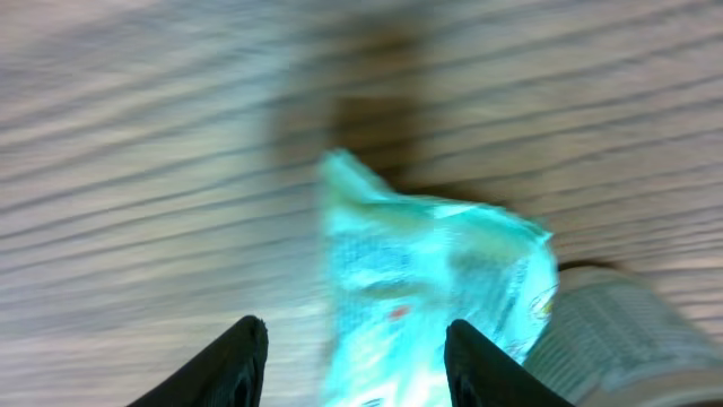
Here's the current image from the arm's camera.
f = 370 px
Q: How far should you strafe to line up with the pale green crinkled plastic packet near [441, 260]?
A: Roughly 2.5 centimetres to the right for the pale green crinkled plastic packet near [441, 260].
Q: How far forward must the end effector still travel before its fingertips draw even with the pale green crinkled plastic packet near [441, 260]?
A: Something like 2.0 centimetres.
